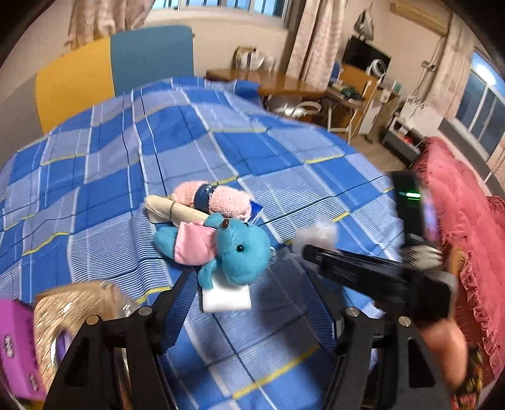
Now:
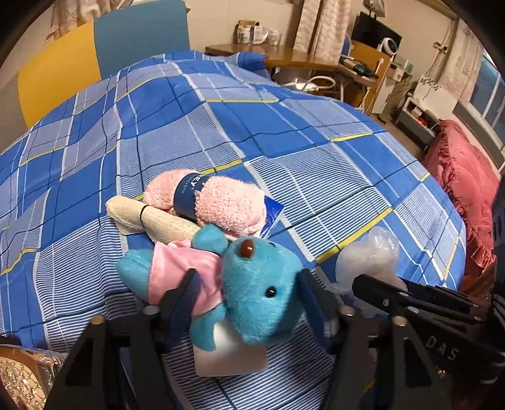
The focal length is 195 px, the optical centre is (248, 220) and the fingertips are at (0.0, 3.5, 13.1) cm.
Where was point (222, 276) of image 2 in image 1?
[215, 240]
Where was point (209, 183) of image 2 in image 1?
[217, 189]
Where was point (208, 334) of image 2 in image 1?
[208, 277]
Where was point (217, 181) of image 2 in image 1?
[221, 188]
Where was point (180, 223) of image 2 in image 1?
[198, 213]
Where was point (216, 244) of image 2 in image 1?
[217, 223]
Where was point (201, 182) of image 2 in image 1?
[212, 188]
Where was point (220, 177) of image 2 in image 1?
[223, 186]
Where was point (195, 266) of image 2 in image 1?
[202, 234]
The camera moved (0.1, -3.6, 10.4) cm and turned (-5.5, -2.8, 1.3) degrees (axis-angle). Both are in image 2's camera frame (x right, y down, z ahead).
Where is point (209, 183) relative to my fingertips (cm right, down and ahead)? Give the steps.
Same point in image 1: (217, 189)
Lens distortion: small
Without the rotation = (217, 189) rotated by (5.5, 2.8, -1.3) degrees = (225, 170)
Parallax in x = 225 - 209 = 16 px
Pixels from centre = 225 - 248 = -23 px
Depth = (focal length * move right - pixels from centre * move ahead) / parallax = (195 * 0.1 - (-23) * 10.4) / 16 = (19.5 - (-239.2)) / 16 = 258.7 / 16 = 16.2 cm
Right of the camera = (x - centre x) * depth / focal length = (209 - 248) * 16.2 / 195 = -3.2 cm
Down from the camera = (y - centre y) * depth / focal length = (183 - 220) * 16.2 / 195 = -3.1 cm
From the fingertips = (right, down, depth) - fingertips = (-3.2, -3.1, 16.2) - (0.0, 3.5, 13.1) = (-3.2, -6.6, 3.1) cm
Between the fingers? no
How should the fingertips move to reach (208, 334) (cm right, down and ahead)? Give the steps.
Same point in image 1: (208, 277)
Lens distortion: too large to triangulate
Depth by eye: about 11.2 cm
Right of the camera: about -2.6 cm
Down from the camera: about 7.6 cm
From the fingertips = (right, down, depth) - fingertips = (-2.6, 7.6, 11.2) - (0.0, 3.5, 13.1) = (-2.6, 4.1, -1.9) cm
Between the fingers? no
